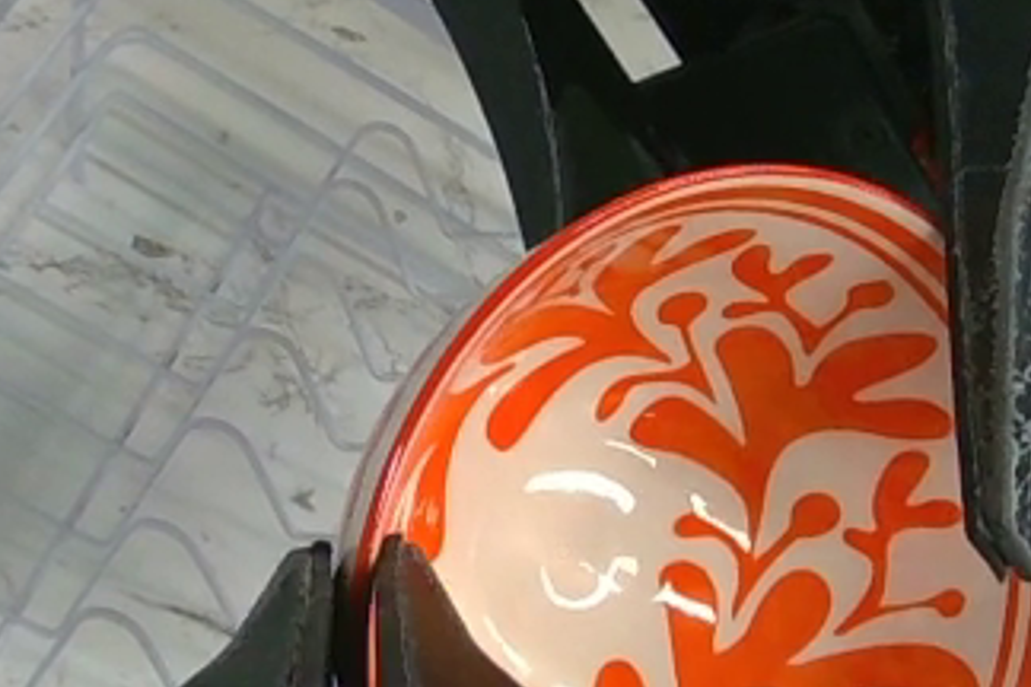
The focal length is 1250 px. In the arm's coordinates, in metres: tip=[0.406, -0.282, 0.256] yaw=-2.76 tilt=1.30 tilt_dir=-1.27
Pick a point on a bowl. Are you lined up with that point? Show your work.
Bowl: pixel (663, 462)
Where the gripper would land if it went straight down: (355, 573)
Error right in the picture ≈ 0.053 m
Error up in the picture ≈ 0.026 m
Picture right, in the arm's axes = (cos(yaw), sin(yaw)) = (cos(-2.76), sin(-2.76)) = (-0.928, -0.372)
Picture up, in the arm's axes = (-sin(yaw), cos(yaw)) = (0.372, -0.928)
Move = error right × picture right + error up × picture up = 0.053 × (-0.928, -0.372) + 0.026 × (0.372, -0.928) = (-0.040, -0.044) m
New position = tip + move = (0.406, -0.282) + (-0.040, -0.044) = (0.366, -0.326) m
Distance to move = √((-0.040)² + (-0.044)²) = 0.059 m
Lined up (within 0.02 m)? 0.059 ≥ 0.02, so no
